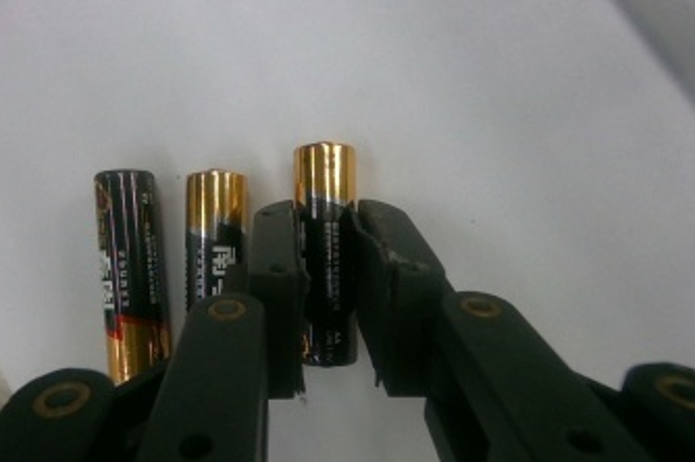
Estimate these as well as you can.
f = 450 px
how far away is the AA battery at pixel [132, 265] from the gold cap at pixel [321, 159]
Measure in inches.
Best guess: 2.0 inches.
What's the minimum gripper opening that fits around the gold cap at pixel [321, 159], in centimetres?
About 1.2 centimetres across.
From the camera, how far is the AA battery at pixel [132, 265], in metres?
Around 0.105 metres.
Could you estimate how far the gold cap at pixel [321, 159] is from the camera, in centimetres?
I'd say 9.2 centimetres.
